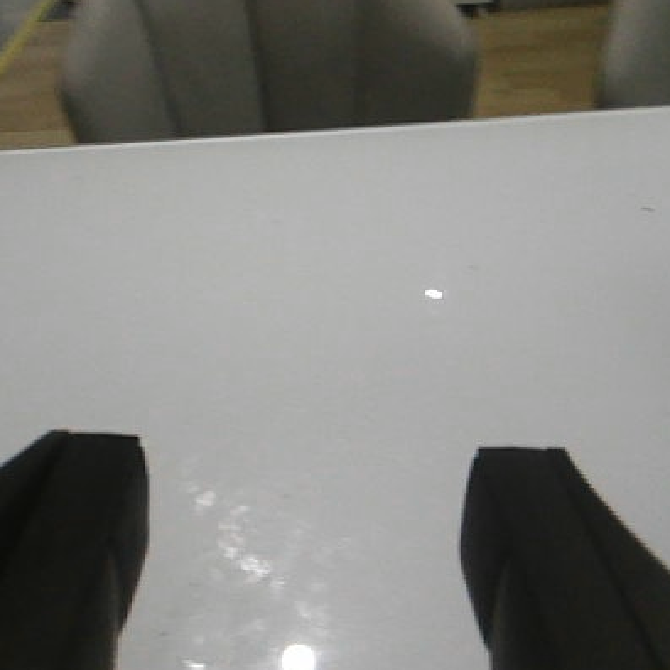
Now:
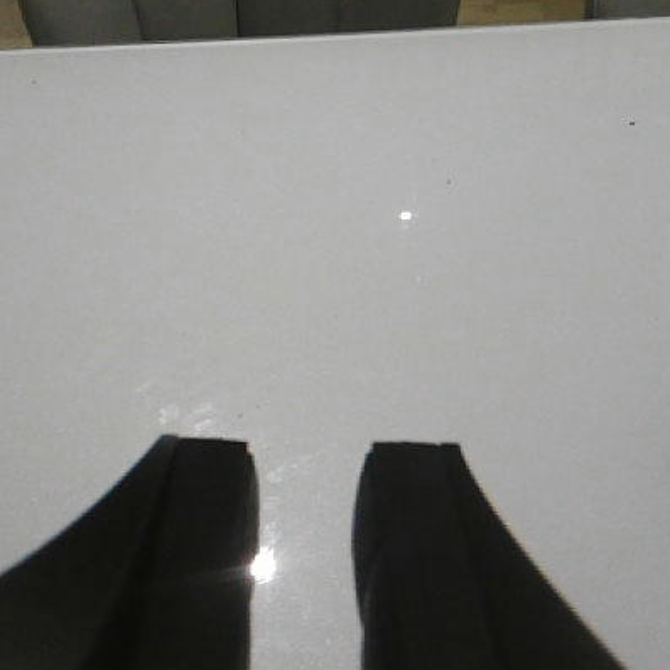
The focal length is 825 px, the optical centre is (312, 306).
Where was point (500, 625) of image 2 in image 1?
on the gripper
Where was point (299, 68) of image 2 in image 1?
[328, 159]
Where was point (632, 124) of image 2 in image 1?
[649, 208]
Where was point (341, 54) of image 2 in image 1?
[367, 146]
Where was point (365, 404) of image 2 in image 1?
[404, 485]
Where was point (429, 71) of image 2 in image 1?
[452, 161]
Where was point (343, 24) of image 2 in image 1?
[366, 115]
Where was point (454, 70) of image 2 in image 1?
[476, 159]
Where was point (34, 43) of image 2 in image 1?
[76, 137]
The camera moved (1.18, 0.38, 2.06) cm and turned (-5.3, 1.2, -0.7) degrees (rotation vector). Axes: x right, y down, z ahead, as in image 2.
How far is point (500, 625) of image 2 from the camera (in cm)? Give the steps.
Match in image 1: it moves with the camera, so can't triangulate
Depth: about 7.8 cm
